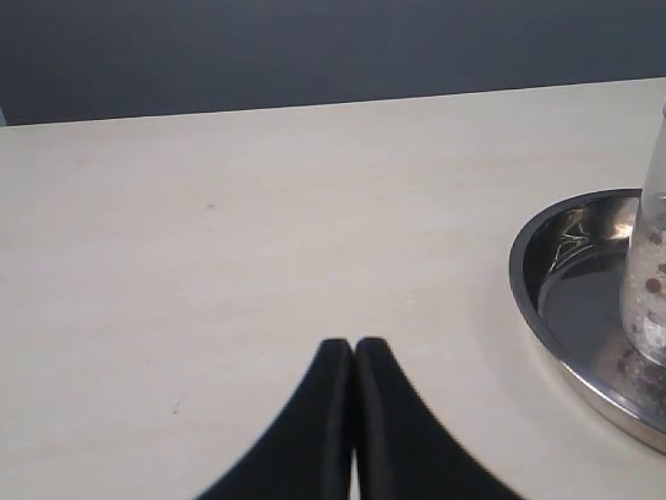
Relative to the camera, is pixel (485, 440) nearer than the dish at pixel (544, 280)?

yep

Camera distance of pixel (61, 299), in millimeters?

415 mm

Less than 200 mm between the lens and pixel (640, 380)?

nope

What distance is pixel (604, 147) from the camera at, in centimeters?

57.7 cm

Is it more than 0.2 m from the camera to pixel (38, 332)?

yep

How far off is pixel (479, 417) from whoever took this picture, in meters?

0.328 m

